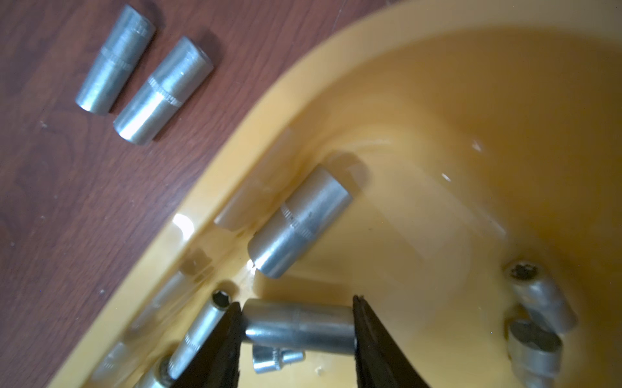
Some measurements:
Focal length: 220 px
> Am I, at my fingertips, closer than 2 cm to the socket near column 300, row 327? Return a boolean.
true
